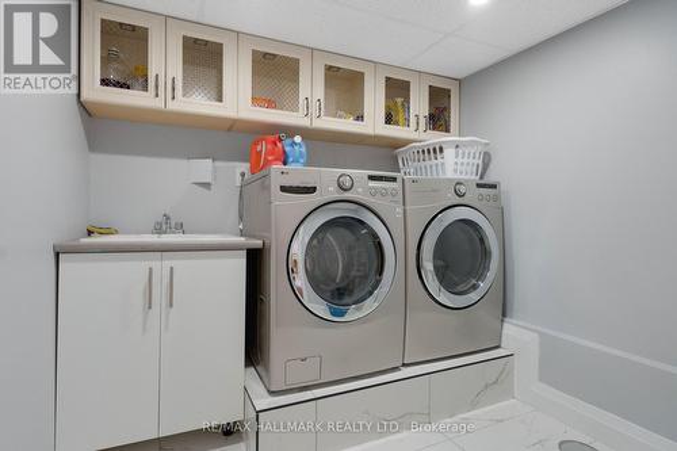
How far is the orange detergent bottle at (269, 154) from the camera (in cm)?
202.9
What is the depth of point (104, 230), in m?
1.903
